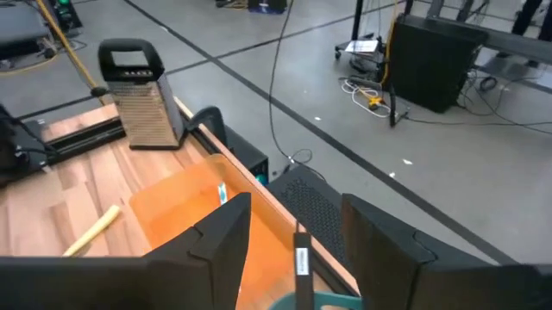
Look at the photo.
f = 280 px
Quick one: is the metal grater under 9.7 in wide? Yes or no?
Yes
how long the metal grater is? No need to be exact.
10 in
